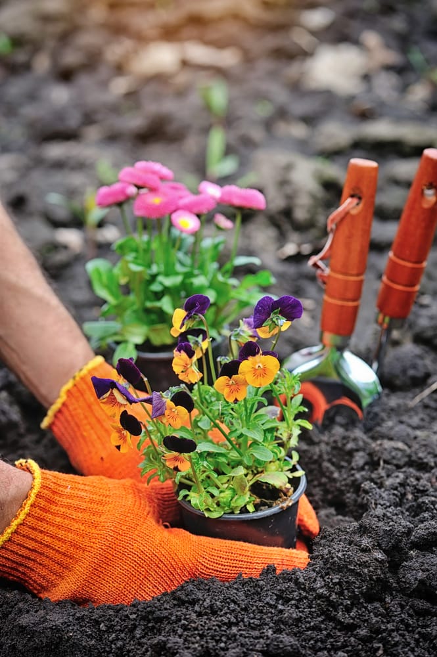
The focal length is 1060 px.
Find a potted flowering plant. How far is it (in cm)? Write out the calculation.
Location: (221, 426)
Edge pixels: (193, 296), (246, 539)
Size in the image = sqrt((246 - 193)^2 + (539 - 296)^2) = 249 px
Physical size ≈ 19.1 cm
Depth = focal length * physical size / size in the image = 1060 * 19.1 / 249 = 81.3 cm
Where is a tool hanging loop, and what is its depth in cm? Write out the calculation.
Location: (331, 232)
Edge pixels: (317, 279), (349, 196)
Size in the image = sqrt((349 - 317)^2 + (279 - 196)^2) = 89 px
Physical size ≈ 7.9 cm
Depth = focal length * physical size / size in the image = 1060 * 7.9 / 89 = 94.1 cm
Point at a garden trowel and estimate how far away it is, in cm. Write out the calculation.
Location: (341, 304)
Edge pixels: (321, 422), (359, 158)
Size in the image = sqrt((359 - 321)^2 + (422 - 158)^2) = 267 px
Physical size ≈ 24.4 cm
Depth = focal length * physical size / size in the image = 1060 * 24.4 / 267 = 96.9 cm
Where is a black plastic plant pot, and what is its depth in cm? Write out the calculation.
Location: (249, 523)
Edge pixels: (183, 525), (296, 520)
Size in the image = sqrt((296 - 183)^2 + (525 - 520)^2) = 113 px
Physical size ≈ 8.9 cm
Depth = focal length * physical size / size in the image = 1060 * 8.9 / 113 = 83.5 cm
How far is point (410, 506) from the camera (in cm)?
87.7
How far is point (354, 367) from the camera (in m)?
0.996
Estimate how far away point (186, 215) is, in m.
0.989
